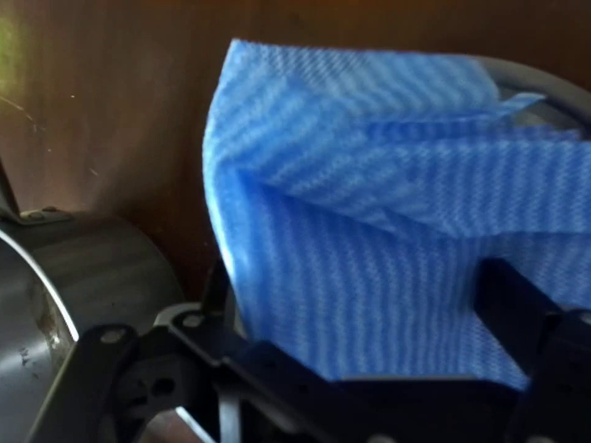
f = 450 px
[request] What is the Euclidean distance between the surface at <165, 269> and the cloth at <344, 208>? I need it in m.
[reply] around 0.139 meters
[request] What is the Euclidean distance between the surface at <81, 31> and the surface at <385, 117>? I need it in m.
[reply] around 0.211 meters
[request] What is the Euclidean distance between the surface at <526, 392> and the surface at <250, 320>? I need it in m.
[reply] around 0.077 meters
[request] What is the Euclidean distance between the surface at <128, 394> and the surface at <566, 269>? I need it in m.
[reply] around 0.138 meters
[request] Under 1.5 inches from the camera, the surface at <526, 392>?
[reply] no
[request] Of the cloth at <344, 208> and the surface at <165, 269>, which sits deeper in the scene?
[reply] the surface at <165, 269>
